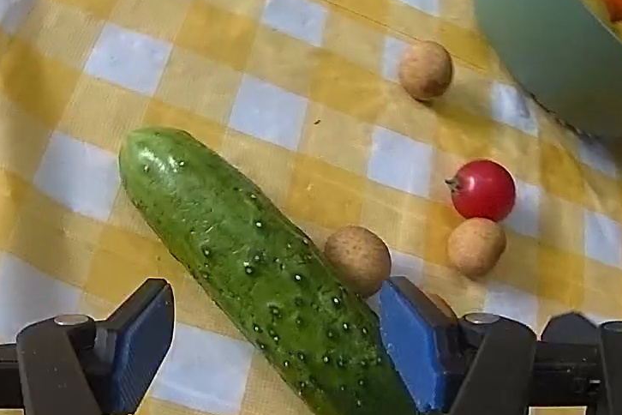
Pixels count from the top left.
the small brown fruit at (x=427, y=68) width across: 2.6 centimetres
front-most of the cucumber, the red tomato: The cucumber
